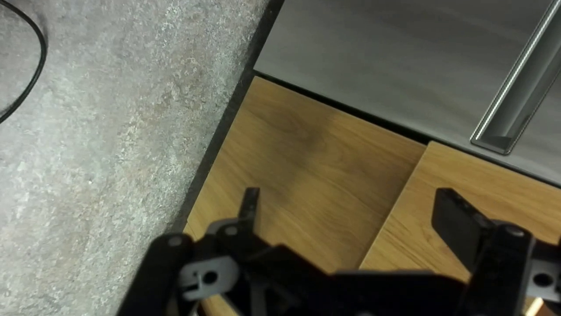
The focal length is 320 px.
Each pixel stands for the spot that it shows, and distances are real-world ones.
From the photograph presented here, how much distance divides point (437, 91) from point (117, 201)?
0.871m

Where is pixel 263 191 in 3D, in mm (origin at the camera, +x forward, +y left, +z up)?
(684, 40, -70)

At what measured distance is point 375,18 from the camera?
558 millimetres

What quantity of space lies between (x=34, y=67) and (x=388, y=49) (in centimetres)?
75.2

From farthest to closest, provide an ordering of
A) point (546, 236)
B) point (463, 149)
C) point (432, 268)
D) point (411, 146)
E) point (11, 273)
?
1. point (11, 273)
2. point (411, 146)
3. point (463, 149)
4. point (432, 268)
5. point (546, 236)

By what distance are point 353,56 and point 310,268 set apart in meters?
0.542

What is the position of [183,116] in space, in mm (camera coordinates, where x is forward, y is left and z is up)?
(938, 287, 121)

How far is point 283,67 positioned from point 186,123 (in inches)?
14.96

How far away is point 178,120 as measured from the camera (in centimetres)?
93.2

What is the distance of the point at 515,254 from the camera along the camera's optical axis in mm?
95

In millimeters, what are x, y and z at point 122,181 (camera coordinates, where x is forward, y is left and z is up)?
(916, 455, -66)

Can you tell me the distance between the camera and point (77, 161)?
0.835 metres

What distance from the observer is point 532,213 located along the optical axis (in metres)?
0.271

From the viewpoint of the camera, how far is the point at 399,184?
464 millimetres

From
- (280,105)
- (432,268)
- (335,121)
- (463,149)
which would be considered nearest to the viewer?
(432,268)

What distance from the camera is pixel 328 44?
2.078ft

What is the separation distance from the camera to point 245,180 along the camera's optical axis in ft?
2.436

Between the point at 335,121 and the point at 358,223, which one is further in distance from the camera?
the point at 335,121

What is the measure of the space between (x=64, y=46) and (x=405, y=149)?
0.764 metres

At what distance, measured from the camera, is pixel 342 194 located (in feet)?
1.739

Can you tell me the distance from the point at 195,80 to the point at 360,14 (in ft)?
1.677

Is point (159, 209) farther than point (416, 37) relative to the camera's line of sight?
Yes

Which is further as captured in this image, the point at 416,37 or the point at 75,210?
the point at 75,210
